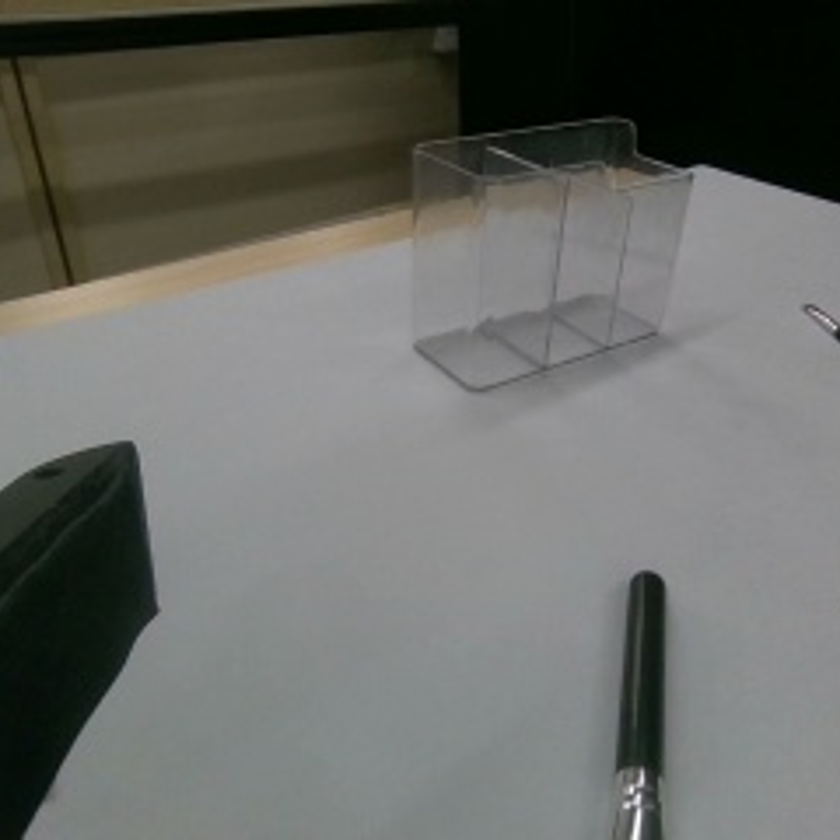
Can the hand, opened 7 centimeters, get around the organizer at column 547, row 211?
no
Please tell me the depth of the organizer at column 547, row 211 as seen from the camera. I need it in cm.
32.2 centimeters
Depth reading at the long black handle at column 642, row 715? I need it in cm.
20.0 centimeters
